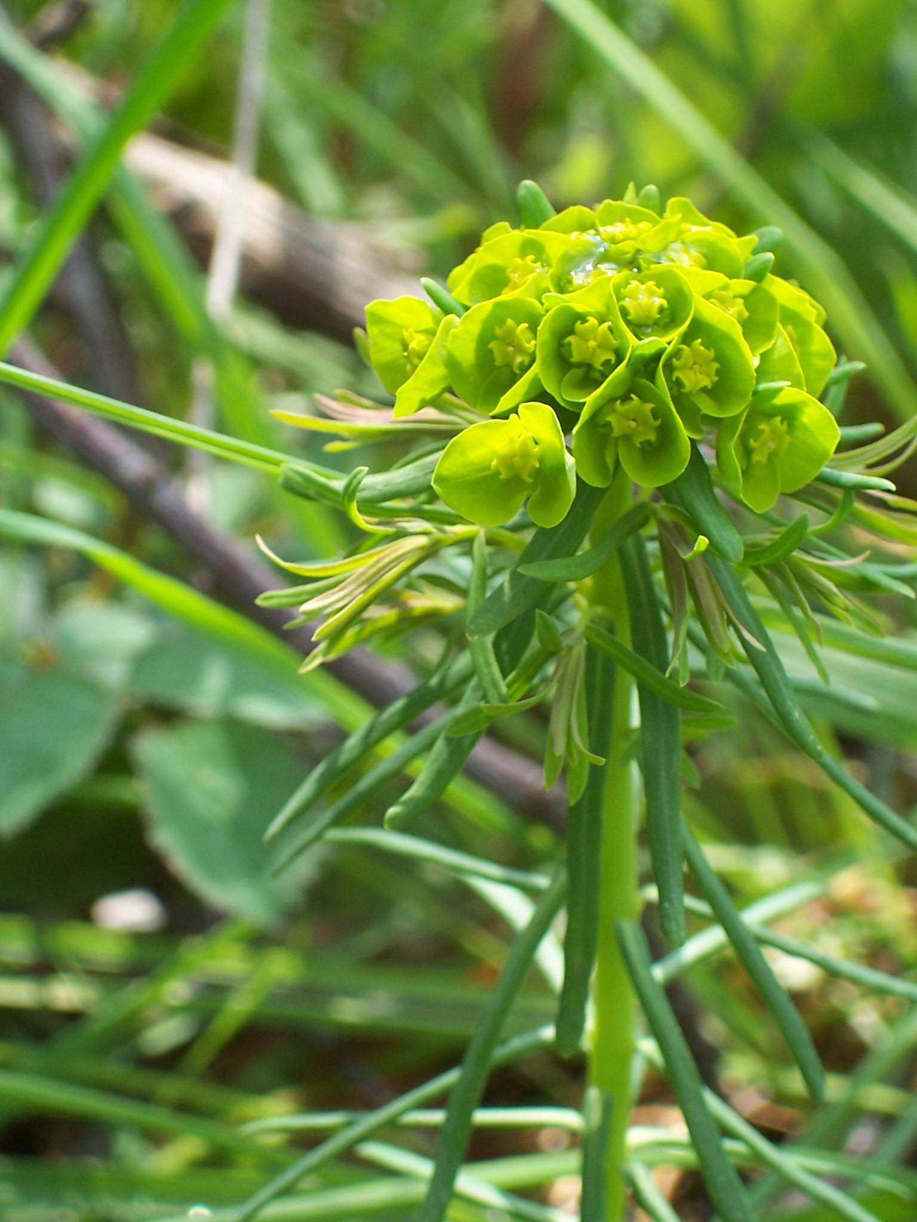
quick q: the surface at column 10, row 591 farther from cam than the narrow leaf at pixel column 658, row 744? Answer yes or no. Yes.
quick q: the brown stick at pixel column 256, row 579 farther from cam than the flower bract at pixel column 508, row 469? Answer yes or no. Yes.
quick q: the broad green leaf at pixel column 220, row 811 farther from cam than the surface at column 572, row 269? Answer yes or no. Yes.
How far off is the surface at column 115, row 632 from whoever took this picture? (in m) Close to 0.264m.
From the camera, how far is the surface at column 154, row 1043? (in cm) The depth is 24.8cm.
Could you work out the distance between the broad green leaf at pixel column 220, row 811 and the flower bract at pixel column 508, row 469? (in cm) Roughly 13.1cm in a straight line.
